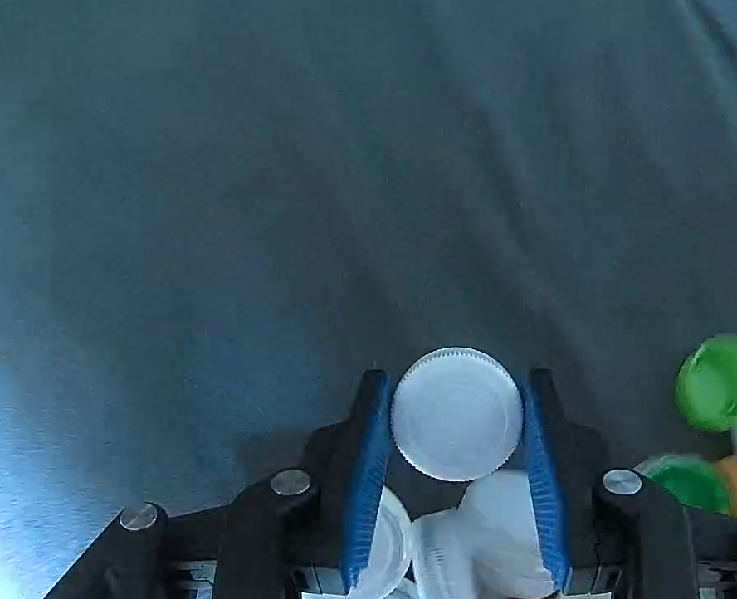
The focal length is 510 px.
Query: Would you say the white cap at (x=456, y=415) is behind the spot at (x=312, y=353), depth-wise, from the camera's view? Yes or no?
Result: no
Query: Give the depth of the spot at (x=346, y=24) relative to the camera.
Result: Maybe 0.224 metres.
